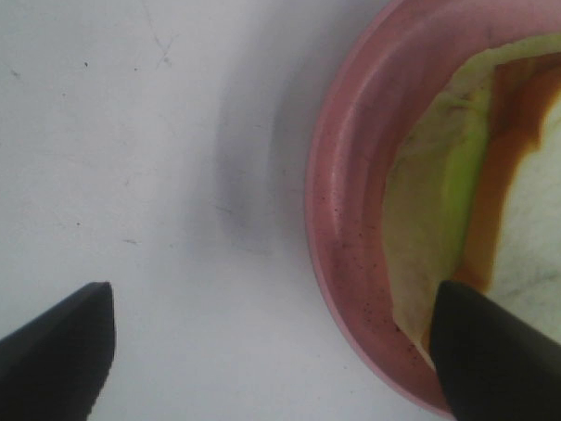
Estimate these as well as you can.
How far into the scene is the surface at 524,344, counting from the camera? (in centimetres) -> Depth: 8.8 cm.
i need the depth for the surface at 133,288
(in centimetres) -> Somewhere near 21.0 cm.
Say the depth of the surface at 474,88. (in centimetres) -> Approximately 18.9 cm.
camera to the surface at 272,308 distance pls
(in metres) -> Around 0.223 m.
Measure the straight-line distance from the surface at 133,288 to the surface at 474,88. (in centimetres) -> Estimated: 16.9 cm.
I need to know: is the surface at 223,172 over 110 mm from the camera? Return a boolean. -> True
